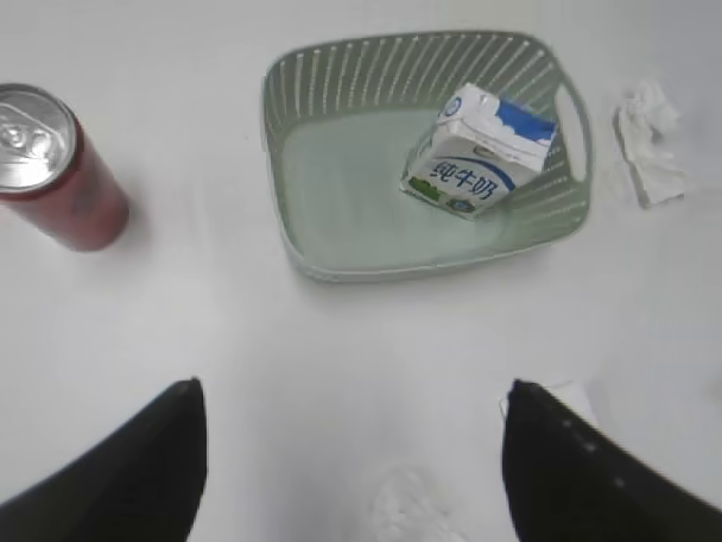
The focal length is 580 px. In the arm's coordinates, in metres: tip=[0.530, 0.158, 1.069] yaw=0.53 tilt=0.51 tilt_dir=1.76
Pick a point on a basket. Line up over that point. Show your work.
Basket: at (330, 227)
Spot straight below the gripper: (269, 364)
Gap right in the image ≈ 0.045 m
Gap up in the image ≈ 0.104 m
Image right, in the arm's axes = (cos(yaw), sin(yaw)) = (cos(0.53), sin(0.53)) = (0.863, 0.506)
Image up, in the arm's axes = (-sin(yaw), cos(yaw)) = (-0.506, 0.863)
Move = gap right × image right + gap up × image up = 0.045 × (0.863, 0.506) + 0.104 × (-0.506, 0.863) = (-0.014, 0.113) m
New position = tip + move = (0.530, 0.158) + (-0.014, 0.113) = (0.516, 0.271) m
Distance to move = √((-0.014)² + 0.113²) = 0.114 m
Lined up to begin with (within 0.02 m)? 0.114 ≥ 0.02, so no
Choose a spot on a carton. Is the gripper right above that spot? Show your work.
Carton: at (476, 152)
Spot straight below the gripper: (269, 364)
Gap right in the image ≈ 0.117 m
Gap up in the image ≈ 0.133 m
Image right, in the arm's axes = (cos(yaw), sin(yaw)) = (cos(0.53), sin(0.53)) = (0.863, 0.506)
Image up, in the arm's axes = (-sin(yaw), cos(yaw)) = (-0.506, 0.863)
Move = gap right × image right + gap up × image up = 0.117 × (0.863, 0.506) + 0.133 × (-0.506, 0.863) = (0.034, 0.174) m
New position = tip + move = (0.530, 0.158) + (0.034, 0.174) = (0.564, 0.332) m
Distance to move = √(0.034² + 0.174²) = 0.177 m
Lined up (within 0.02 m)? 0.177 ≥ 0.02, so no
